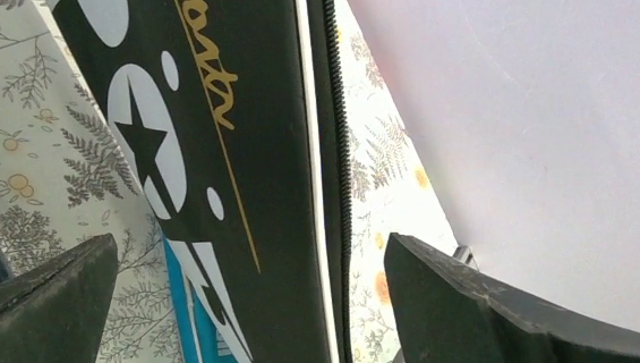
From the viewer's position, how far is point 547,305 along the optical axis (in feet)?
0.315

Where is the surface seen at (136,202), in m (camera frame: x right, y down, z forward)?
(-0.132, 0.015, 0.337)

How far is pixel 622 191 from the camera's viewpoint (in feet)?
2.207

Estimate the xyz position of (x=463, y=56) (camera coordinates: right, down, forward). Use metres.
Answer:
(0.193, -0.171, 0.693)

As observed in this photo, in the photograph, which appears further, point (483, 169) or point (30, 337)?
point (483, 169)

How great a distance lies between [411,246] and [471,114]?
0.622 metres

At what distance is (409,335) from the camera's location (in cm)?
12.9

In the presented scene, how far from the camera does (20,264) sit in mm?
264

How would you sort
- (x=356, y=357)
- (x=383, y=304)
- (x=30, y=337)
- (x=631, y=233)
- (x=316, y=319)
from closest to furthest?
(x=30, y=337)
(x=316, y=319)
(x=356, y=357)
(x=383, y=304)
(x=631, y=233)

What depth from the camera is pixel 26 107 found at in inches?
11.48

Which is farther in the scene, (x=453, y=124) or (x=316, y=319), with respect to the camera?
(x=453, y=124)

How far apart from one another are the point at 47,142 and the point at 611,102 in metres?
0.638

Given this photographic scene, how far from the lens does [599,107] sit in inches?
25.57

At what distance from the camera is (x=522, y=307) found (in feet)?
0.309

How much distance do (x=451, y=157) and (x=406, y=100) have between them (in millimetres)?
107

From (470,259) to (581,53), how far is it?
325 mm

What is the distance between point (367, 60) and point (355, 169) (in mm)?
193

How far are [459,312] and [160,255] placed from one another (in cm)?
28.3

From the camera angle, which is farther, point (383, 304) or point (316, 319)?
point (383, 304)

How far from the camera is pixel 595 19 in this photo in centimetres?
61.9

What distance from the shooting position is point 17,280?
0.307ft

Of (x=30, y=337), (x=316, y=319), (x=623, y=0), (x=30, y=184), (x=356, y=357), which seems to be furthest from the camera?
(x=623, y=0)

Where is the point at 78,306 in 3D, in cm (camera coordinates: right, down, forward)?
(-5.8, 3.0, 11.0)
